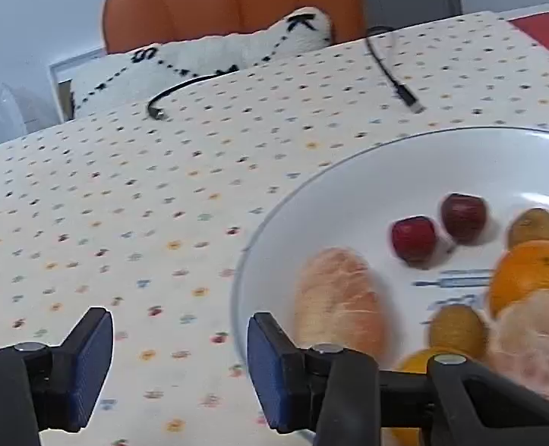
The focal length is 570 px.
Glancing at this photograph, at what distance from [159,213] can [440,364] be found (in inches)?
12.21

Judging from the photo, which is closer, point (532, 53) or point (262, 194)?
point (262, 194)

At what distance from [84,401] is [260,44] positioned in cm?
82.2

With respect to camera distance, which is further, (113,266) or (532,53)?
(532,53)

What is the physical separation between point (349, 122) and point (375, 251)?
0.530ft

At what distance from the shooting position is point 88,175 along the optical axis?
0.457 m

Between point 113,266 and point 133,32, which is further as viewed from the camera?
point 133,32

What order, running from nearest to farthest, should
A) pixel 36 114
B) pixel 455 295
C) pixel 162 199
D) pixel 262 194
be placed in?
1. pixel 455 295
2. pixel 262 194
3. pixel 162 199
4. pixel 36 114

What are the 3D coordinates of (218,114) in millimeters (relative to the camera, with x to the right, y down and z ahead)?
(-49, -97, 497)

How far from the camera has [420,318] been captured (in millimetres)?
248

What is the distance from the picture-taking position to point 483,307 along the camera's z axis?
24.3 centimetres

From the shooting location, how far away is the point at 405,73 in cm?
47.1

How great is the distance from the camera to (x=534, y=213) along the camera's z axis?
24.6cm

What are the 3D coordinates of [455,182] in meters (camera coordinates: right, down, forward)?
(0.099, -0.021, 0.298)

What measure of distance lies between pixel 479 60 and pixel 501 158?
211 millimetres

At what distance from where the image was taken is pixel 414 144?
0.306 metres

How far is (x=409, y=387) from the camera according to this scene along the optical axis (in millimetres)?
94

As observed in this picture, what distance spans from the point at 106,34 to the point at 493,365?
3.096ft

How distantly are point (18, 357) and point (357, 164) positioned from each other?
0.787 ft

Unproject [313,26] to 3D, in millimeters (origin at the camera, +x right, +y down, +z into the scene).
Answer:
(65, -292, 815)

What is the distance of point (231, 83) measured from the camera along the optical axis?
553mm

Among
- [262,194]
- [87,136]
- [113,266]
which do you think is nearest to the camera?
[113,266]

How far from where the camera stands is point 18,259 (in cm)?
37.5
